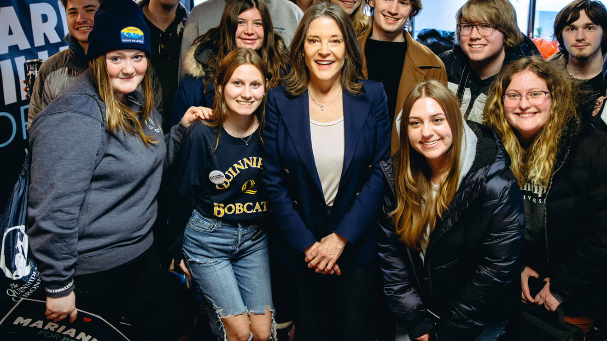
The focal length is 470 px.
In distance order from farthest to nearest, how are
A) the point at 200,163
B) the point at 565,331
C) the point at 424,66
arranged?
the point at 424,66, the point at 200,163, the point at 565,331

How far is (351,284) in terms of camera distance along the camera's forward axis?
186 centimetres

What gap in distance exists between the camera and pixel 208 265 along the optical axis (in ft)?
6.35

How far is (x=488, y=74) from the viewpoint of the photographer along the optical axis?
2.20 meters

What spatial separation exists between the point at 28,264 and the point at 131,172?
0.42 meters

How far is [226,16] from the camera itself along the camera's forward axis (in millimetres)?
2175

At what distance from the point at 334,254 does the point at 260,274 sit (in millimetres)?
380

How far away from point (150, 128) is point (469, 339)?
4.65 ft

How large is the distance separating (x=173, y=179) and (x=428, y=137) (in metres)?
1.01

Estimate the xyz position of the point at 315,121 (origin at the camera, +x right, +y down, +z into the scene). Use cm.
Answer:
(5, -20, 186)

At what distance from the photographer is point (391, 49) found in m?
2.31

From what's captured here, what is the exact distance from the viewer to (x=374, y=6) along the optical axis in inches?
91.4

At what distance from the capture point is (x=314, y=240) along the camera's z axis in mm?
1838

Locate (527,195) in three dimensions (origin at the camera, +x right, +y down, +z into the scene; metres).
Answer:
(0.84, 0.09, 1.72)

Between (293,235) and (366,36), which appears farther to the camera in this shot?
(366,36)

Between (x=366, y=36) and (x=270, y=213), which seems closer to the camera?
(x=270, y=213)

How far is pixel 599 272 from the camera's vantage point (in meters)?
1.65

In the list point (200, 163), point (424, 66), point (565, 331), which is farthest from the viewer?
point (424, 66)

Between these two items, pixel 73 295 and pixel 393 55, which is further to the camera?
pixel 393 55

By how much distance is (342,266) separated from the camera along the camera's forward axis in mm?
1866

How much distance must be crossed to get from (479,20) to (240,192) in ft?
4.33

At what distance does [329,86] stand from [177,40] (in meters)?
1.39

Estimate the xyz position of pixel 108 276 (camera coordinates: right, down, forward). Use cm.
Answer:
(-69, 38, 171)
